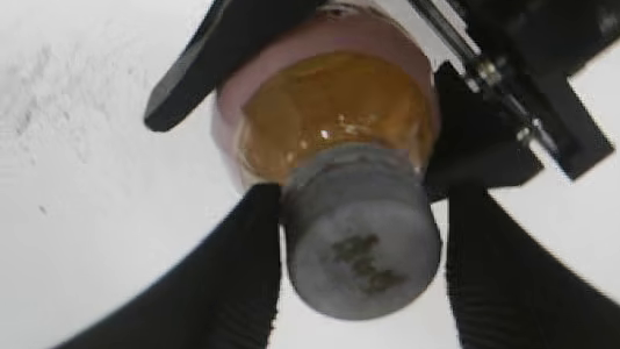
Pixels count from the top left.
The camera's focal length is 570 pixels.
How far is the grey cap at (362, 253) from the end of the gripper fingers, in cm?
2.3 centimeters
